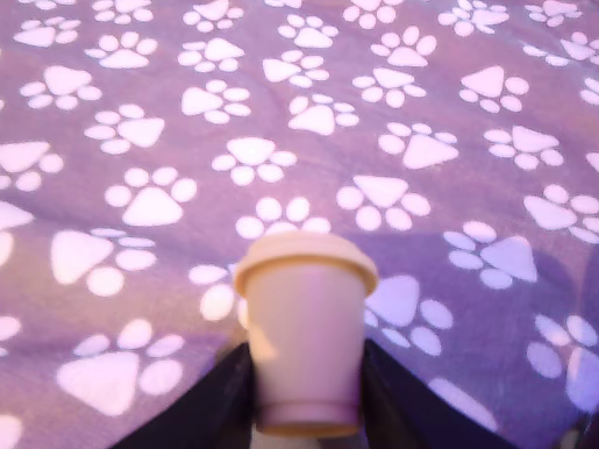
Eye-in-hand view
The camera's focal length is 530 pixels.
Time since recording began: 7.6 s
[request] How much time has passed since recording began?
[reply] 7.6 s
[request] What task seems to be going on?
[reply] Picking up or moving a small item
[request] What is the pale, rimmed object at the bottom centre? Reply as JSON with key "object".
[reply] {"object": "small cup-shaped item, like a coffee capsule"}
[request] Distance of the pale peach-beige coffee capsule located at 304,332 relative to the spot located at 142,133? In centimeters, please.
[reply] About 14.3 centimetres, straight-line.
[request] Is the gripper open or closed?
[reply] Closed around an object
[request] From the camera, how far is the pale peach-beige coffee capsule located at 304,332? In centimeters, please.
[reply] About 11.3 centimetres from the camera.
